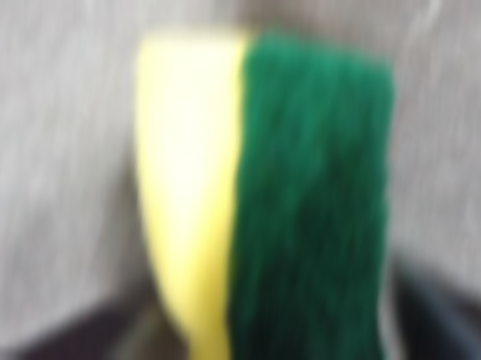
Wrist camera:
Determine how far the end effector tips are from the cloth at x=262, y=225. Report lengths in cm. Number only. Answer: 4.0
